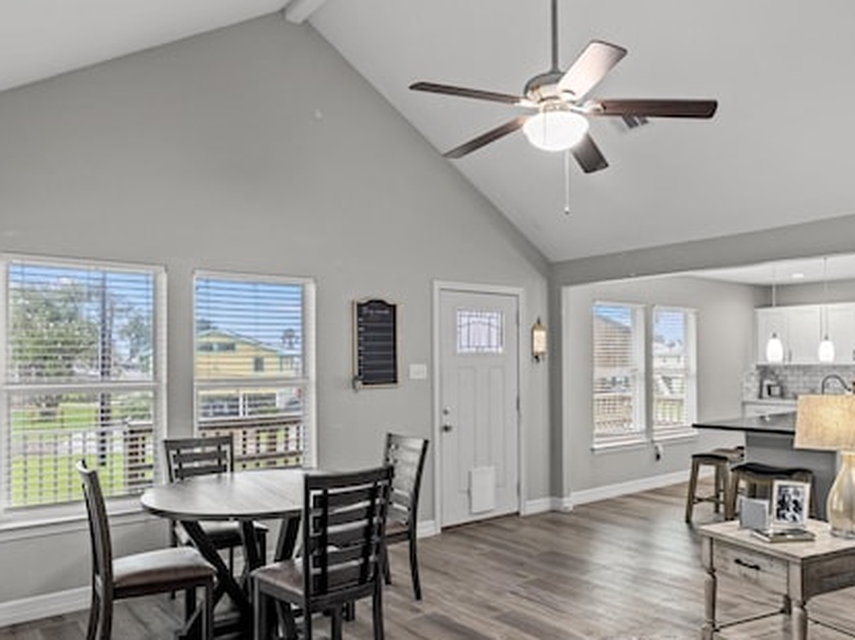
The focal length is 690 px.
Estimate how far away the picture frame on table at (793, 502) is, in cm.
317.0
